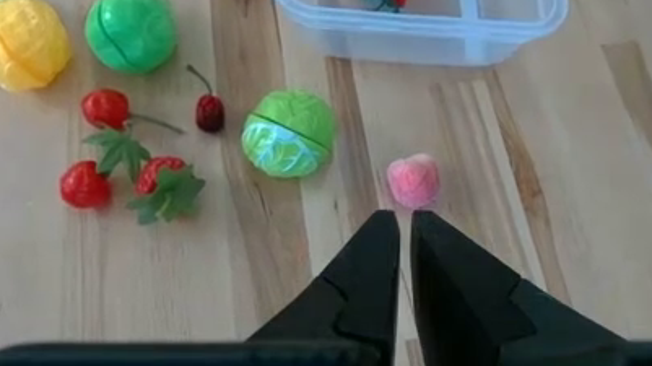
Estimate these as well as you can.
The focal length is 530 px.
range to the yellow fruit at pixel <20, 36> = 28.9 cm
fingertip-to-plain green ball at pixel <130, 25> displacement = left: 14.5 cm, up: 1.8 cm, forward: 20.9 cm
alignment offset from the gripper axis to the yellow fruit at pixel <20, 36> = left: 20.2 cm, up: 1.4 cm
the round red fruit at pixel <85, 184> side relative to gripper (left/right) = left
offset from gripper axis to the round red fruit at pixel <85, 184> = left: 16.2 cm, down: 6.1 cm
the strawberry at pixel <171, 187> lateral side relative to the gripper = left
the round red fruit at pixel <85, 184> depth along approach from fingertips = 16.3 cm
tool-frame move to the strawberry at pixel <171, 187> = left: 11.6 cm, down: 6.3 cm, forward: 16.4 cm
